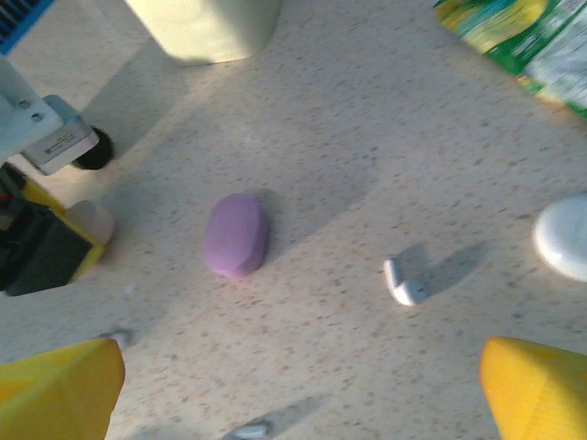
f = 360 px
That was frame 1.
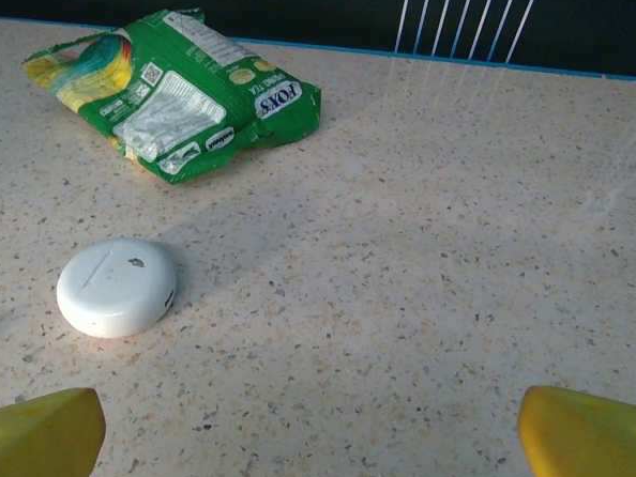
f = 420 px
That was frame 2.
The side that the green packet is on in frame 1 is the right.
